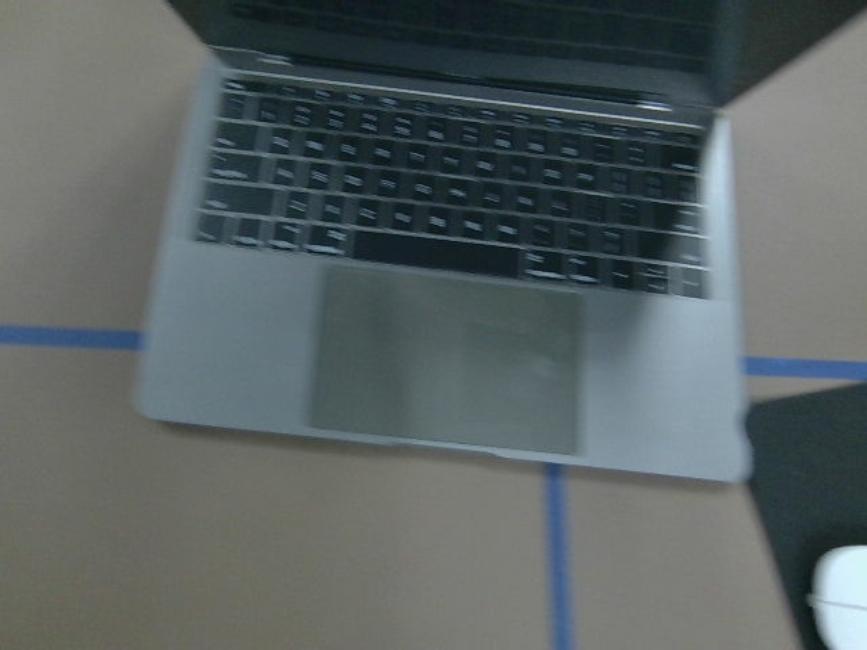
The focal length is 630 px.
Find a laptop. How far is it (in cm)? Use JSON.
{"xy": [450, 230], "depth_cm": 33.8}
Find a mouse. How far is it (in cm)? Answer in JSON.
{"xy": [837, 599], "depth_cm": 30.3}
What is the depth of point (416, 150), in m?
0.350
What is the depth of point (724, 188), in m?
0.365
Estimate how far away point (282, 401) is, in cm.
30.8
